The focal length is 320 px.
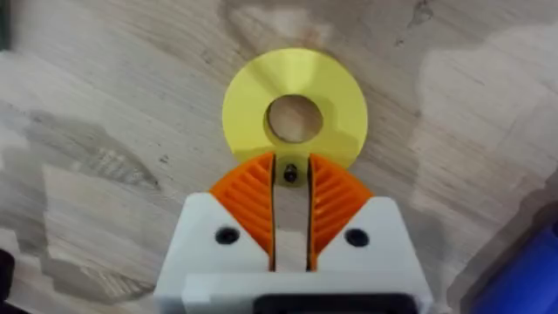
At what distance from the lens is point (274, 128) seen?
21.4cm

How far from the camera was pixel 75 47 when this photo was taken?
0.213 metres

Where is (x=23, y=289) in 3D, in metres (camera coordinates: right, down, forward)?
(-0.251, 0.133, 0.309)

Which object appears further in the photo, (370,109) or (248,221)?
(370,109)

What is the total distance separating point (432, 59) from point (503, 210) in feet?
0.384

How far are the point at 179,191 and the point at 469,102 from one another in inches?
8.21

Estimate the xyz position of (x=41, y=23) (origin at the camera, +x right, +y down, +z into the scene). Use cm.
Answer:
(-15.9, -8.5, 21.0)

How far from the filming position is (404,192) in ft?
0.726

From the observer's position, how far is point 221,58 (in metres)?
0.204

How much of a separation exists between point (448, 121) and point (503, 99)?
0.032 m

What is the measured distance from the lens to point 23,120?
238 mm

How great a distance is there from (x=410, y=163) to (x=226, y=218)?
0.130m

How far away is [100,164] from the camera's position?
0.244m

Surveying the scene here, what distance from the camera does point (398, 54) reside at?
0.624 feet

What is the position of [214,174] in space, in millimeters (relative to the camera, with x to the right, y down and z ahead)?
(-51, 17, 235)

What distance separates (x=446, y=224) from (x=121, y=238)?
0.257m

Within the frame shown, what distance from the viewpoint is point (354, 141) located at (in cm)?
19.7

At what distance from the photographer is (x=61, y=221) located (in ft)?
0.888

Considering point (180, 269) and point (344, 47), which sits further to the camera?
point (344, 47)

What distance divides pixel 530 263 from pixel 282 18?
217 mm

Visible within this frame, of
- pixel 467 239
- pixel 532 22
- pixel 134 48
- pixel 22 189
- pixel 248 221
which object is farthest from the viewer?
pixel 22 189

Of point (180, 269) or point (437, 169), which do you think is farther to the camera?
point (437, 169)

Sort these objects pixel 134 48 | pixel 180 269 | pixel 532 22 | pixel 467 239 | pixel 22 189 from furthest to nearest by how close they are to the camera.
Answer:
pixel 22 189 → pixel 467 239 → pixel 134 48 → pixel 532 22 → pixel 180 269
